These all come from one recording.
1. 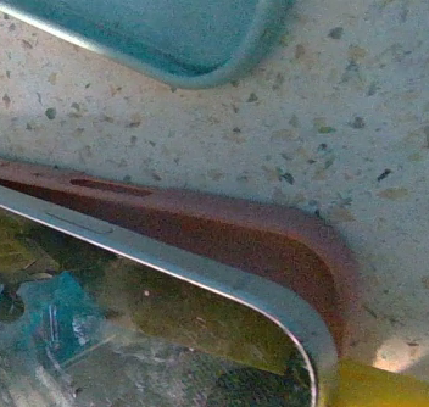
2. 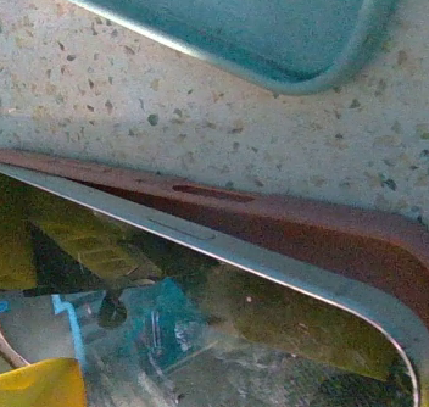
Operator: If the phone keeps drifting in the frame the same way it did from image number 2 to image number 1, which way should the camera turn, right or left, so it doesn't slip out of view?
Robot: Left.
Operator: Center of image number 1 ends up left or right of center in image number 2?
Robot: Right.
